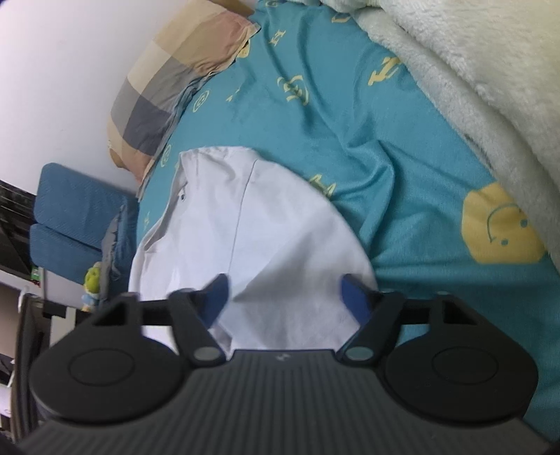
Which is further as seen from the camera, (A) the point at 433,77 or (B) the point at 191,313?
(A) the point at 433,77

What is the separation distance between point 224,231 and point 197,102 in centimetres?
56.1

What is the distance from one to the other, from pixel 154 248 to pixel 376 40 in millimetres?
514

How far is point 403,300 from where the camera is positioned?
0.085 m

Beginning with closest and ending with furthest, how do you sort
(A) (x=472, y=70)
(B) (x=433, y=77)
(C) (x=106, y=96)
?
(A) (x=472, y=70) < (B) (x=433, y=77) < (C) (x=106, y=96)

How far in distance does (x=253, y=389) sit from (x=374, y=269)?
13.9cm

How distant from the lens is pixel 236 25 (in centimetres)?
63.2

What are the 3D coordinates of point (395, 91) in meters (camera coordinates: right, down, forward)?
(0.109, -0.125, 0.220)

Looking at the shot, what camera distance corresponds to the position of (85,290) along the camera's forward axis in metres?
1.066

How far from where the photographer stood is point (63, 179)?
953mm

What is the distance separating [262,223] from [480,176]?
0.187m

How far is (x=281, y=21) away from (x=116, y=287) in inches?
44.78

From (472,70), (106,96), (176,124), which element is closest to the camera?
(472,70)

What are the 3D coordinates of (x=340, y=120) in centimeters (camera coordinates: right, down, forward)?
(6.2, -11.1, 27.9)

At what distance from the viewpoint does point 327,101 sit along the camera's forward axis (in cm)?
30.2

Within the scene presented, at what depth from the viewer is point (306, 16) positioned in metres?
0.386

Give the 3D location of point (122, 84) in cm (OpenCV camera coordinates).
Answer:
(-64.4, -52.7, 78.5)

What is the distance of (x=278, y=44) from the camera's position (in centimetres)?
44.9

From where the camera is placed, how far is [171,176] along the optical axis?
23.89 inches

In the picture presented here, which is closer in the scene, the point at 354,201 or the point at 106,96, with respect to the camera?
the point at 354,201

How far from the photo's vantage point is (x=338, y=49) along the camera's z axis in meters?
0.302

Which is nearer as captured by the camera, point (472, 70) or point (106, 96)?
point (472, 70)

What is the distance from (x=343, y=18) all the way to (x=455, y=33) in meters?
0.344
